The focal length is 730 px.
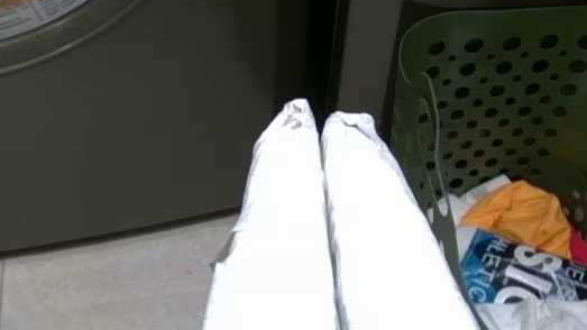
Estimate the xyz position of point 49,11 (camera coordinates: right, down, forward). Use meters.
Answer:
(-0.226, -0.142, 0.662)

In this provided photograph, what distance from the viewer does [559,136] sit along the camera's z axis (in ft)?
2.764

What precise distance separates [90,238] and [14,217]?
99mm

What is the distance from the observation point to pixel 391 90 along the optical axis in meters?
0.804

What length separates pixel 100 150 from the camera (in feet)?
2.547

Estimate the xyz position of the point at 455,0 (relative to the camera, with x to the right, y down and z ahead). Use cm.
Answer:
(15.4, -15.9, 71.7)

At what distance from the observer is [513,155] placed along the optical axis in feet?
2.819

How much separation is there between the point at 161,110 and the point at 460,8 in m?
0.318

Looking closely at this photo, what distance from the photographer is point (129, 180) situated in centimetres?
82.2

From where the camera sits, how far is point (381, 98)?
0.803 metres

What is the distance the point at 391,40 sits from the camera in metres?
0.750

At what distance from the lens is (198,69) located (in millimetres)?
734

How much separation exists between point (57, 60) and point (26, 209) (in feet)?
0.702

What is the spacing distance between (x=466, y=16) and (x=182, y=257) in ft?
1.411

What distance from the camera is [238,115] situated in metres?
0.801

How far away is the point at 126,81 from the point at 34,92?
8.9cm

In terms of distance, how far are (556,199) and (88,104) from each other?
53.0cm

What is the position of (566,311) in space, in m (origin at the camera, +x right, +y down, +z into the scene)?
(0.260, 0.141, 0.712)
